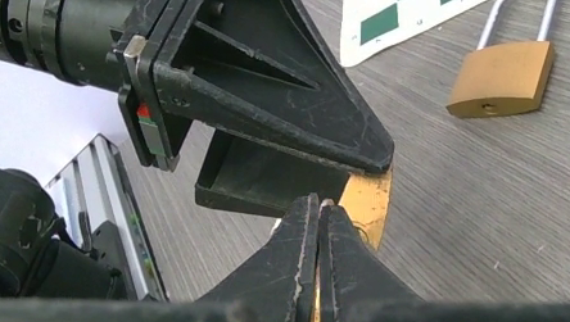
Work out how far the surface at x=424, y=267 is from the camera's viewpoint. About 29.2 cm from the camera.
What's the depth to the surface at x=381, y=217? 18.7 cm, roughly.
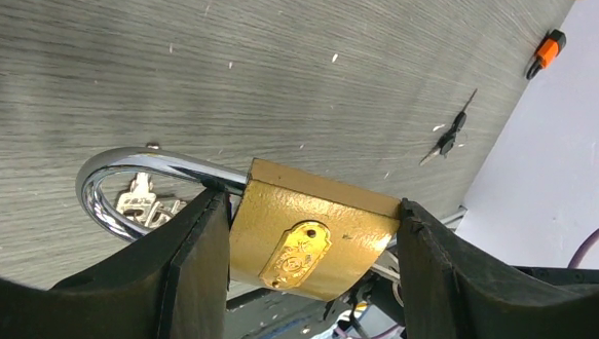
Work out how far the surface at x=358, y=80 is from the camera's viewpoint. About 30.6 cm from the camera.
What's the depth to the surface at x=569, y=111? 65.8 cm, roughly.
